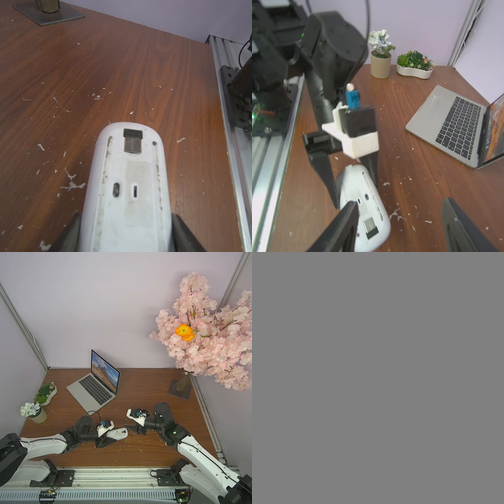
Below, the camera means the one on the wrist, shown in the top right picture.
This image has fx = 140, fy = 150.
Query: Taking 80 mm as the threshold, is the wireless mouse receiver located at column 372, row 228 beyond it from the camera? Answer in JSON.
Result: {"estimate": true}
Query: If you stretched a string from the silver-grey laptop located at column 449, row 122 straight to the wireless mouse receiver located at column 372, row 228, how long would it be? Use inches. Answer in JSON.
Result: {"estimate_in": 14.7}
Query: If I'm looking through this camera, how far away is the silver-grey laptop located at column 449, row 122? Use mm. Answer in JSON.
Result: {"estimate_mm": 434}
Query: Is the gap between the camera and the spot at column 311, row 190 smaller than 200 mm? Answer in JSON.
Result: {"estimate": false}
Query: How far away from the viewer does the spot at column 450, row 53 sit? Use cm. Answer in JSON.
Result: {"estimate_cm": 76.6}
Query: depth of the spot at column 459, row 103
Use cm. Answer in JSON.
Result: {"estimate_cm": 50.8}
